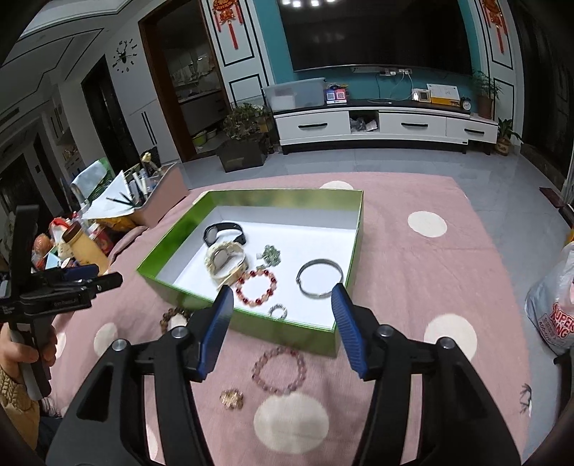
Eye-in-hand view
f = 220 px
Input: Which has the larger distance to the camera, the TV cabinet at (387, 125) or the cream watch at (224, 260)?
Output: The TV cabinet
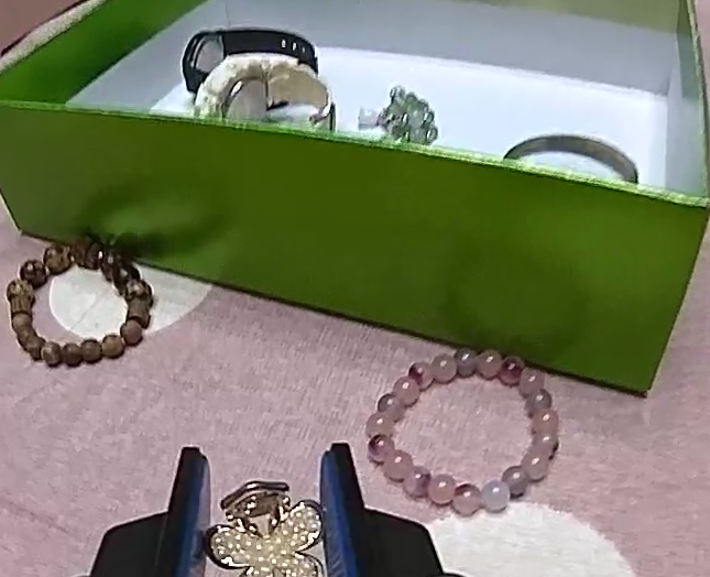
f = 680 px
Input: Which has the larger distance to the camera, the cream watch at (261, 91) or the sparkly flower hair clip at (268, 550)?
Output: The cream watch
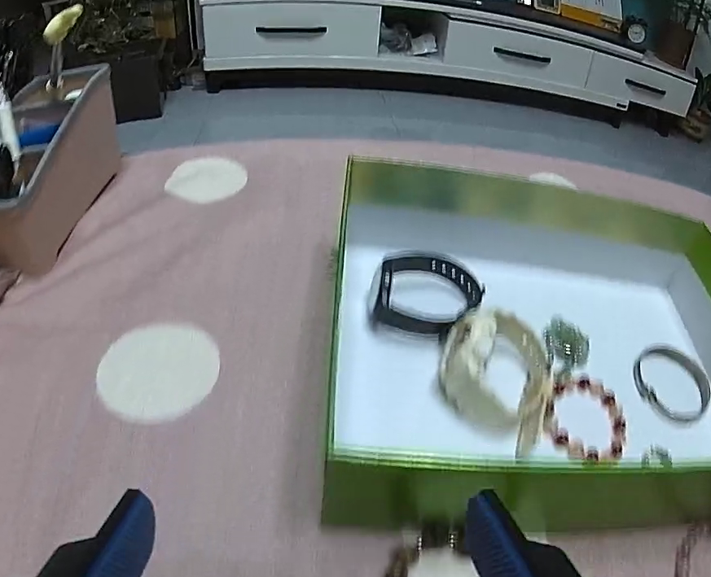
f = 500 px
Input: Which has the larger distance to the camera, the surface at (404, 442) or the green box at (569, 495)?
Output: The surface at (404, 442)
